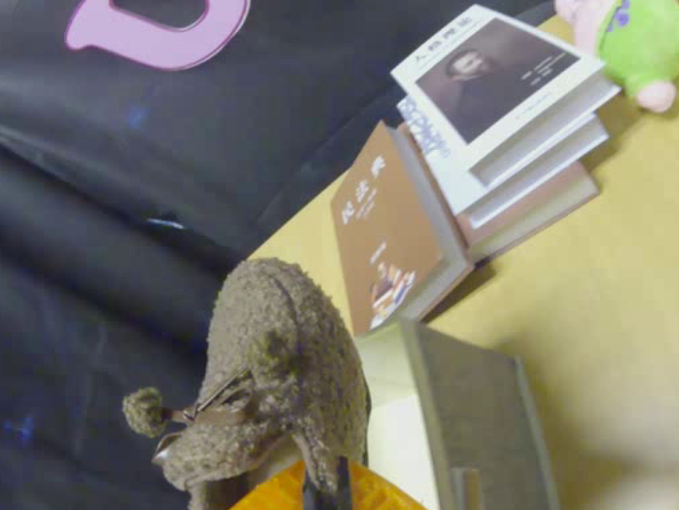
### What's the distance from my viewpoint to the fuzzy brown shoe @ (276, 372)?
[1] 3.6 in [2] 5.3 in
2

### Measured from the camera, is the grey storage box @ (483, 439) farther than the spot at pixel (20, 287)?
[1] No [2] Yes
1

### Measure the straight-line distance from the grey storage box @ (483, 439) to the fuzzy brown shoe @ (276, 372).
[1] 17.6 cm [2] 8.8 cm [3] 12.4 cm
1

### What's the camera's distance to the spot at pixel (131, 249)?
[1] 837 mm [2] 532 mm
1

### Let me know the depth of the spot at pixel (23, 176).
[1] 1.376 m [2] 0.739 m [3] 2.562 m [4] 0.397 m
2

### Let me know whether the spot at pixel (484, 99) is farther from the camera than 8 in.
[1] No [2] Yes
2

